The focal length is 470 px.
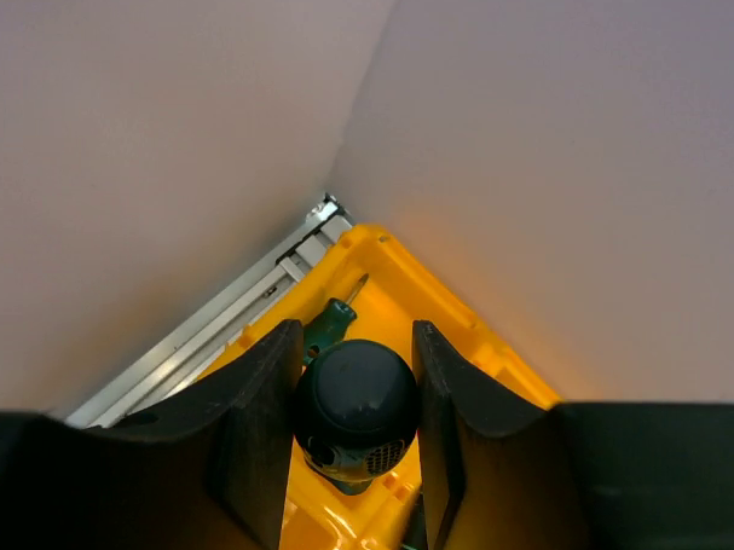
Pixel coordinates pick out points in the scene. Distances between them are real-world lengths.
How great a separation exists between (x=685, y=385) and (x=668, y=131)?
0.152 m

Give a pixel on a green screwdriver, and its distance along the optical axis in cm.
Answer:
(331, 319), 32.4 cm

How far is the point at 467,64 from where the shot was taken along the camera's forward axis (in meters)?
0.218

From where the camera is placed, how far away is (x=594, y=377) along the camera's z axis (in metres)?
0.303

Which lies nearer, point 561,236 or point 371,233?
point 561,236

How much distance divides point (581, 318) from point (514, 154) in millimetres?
110

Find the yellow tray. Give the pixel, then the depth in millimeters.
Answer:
[468,328], 332 millimeters

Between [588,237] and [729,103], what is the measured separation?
0.088 metres

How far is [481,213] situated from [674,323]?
0.115 m

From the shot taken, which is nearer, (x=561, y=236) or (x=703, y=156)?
(x=703, y=156)

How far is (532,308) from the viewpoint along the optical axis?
0.302 meters

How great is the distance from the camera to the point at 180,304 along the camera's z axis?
0.307 metres

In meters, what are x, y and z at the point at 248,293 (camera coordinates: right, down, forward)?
(-0.092, 0.014, 0.368)

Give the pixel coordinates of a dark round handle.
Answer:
(357, 400)

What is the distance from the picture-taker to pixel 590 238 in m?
0.234

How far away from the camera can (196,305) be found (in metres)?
0.334

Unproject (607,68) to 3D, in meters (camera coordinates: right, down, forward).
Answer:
(0.091, -0.078, 0.177)

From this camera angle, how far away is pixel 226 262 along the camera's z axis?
0.313m

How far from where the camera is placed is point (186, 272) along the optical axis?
0.271m
